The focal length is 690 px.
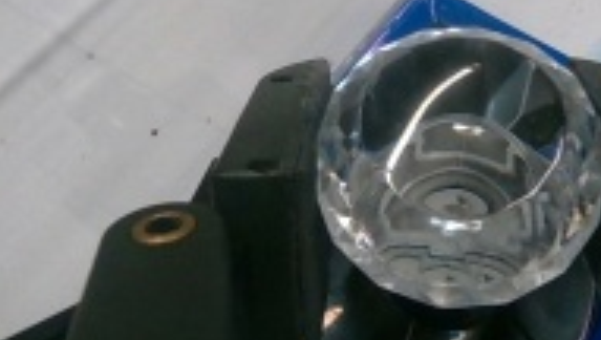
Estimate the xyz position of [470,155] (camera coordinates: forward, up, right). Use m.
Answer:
(0.088, 0.002, 0.023)

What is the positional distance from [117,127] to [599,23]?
0.127 metres

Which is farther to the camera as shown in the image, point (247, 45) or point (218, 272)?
point (247, 45)

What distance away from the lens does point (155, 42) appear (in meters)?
0.187

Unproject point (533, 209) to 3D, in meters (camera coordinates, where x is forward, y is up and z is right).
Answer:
(0.084, -0.005, 0.030)

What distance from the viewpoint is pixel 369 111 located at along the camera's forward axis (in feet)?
0.295

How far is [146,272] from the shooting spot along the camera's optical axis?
72 mm

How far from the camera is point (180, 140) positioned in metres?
0.173

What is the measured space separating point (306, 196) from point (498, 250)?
0.025 metres

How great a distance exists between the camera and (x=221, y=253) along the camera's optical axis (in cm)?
7.5

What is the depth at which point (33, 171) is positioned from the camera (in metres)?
0.174

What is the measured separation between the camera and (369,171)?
9.0cm

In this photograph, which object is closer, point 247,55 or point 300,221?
point 300,221

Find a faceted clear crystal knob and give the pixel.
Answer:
(460, 174)

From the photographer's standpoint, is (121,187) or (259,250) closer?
(259,250)

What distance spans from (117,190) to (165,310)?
0.349 feet

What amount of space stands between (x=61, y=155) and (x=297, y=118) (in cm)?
10.1

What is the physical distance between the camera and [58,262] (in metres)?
0.163
